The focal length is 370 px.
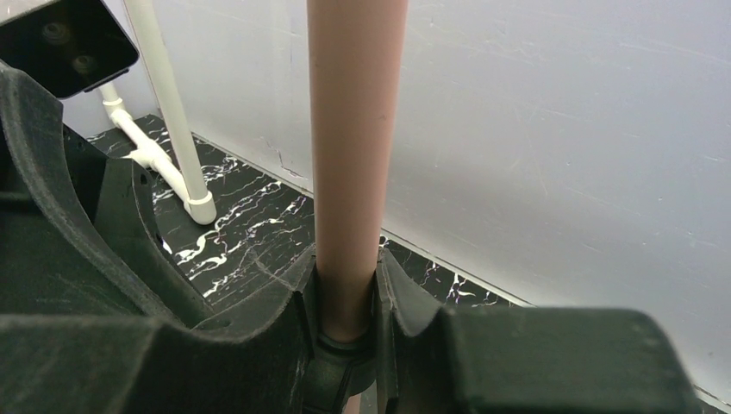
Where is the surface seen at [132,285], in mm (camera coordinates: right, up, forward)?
(-73, -23, 115)

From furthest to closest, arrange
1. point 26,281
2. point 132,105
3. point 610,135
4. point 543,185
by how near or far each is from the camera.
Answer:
point 132,105
point 543,185
point 610,135
point 26,281

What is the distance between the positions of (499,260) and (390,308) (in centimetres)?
44.6

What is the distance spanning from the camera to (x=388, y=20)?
6.6 cm

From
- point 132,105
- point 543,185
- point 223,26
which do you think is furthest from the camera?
point 132,105

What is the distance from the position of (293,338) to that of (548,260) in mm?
440

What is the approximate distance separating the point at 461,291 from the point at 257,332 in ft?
1.513

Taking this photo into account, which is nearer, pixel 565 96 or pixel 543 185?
pixel 565 96

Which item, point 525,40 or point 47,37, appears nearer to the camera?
point 47,37

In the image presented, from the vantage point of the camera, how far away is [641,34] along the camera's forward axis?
1.005 feet

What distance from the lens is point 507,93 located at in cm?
39.0

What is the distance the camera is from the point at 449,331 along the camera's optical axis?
3.6 cm

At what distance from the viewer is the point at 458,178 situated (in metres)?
0.474

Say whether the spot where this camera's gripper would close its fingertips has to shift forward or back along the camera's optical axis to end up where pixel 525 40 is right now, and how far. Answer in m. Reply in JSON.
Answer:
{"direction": "forward", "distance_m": 0.208}

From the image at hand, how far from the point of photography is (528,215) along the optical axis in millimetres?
443

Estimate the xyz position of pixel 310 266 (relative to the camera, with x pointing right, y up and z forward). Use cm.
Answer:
(-1.7, -1.8, 11.8)

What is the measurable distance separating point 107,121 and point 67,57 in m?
0.706

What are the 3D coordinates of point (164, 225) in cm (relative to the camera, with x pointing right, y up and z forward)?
(-29.6, -2.1, 54.5)

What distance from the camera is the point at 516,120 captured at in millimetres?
398

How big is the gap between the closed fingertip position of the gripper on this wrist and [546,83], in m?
0.318

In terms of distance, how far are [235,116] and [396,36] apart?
0.659m

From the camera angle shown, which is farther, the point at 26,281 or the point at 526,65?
the point at 526,65

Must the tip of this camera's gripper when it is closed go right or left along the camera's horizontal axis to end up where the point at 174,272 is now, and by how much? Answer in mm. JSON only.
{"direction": "left", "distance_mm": 74}

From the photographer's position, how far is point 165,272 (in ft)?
0.513

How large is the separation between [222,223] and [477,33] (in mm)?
424

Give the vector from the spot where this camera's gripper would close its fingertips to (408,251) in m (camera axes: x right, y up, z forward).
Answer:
(0.068, -0.041, 0.392)

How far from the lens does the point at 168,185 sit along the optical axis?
614 mm
